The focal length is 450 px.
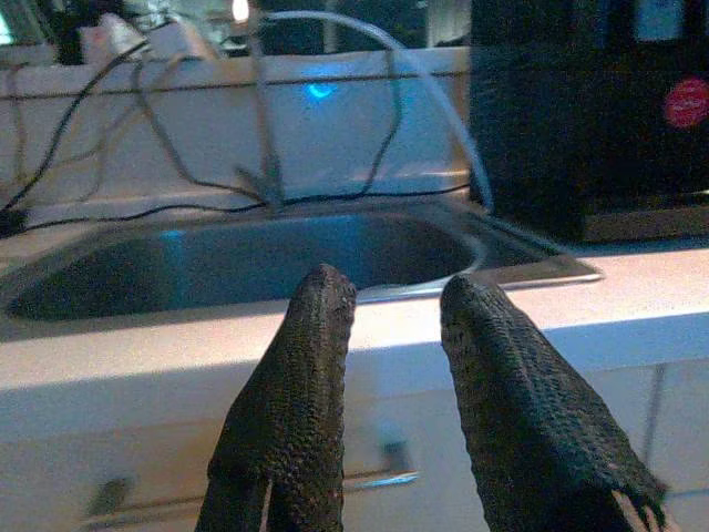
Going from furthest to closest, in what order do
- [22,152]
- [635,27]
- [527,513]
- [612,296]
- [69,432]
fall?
[22,152]
[635,27]
[612,296]
[69,432]
[527,513]

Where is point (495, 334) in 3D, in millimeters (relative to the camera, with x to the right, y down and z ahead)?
(23, 12, 75)

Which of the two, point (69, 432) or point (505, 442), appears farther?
point (69, 432)

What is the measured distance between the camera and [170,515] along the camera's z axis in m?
0.26

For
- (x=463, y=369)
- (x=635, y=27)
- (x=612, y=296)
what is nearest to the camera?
(x=463, y=369)

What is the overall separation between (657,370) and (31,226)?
79.0 cm

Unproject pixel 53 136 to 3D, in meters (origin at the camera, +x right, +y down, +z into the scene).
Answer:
(-0.437, -0.184, 0.631)

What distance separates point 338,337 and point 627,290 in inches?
11.62

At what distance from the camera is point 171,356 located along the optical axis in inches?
9.79

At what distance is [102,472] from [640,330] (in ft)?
1.09

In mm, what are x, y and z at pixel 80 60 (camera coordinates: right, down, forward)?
(-406, -299, 642)

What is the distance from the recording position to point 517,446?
2.45 inches

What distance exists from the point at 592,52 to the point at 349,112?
0.37m

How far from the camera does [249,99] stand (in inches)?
25.43

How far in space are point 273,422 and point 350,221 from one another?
581 millimetres

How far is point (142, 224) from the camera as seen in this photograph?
650mm

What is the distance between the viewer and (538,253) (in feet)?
1.30

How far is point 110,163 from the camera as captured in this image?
2.157 ft

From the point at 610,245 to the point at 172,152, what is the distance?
591mm

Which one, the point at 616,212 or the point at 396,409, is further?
the point at 616,212

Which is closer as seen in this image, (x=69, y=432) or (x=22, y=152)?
(x=69, y=432)

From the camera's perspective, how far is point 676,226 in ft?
1.32

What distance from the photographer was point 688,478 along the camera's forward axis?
12.84 inches
